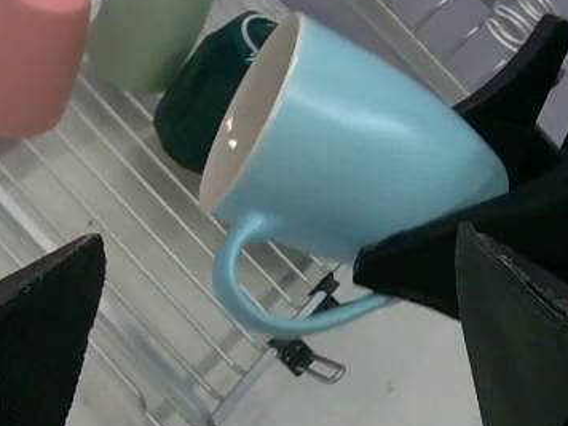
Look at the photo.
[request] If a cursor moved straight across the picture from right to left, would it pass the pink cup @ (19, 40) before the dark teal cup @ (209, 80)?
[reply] no
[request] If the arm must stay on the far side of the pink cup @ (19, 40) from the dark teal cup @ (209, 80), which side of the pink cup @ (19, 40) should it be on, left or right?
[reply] left
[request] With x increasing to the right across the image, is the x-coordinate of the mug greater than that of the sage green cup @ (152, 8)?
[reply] yes
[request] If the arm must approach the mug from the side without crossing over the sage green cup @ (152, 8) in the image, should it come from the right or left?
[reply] right
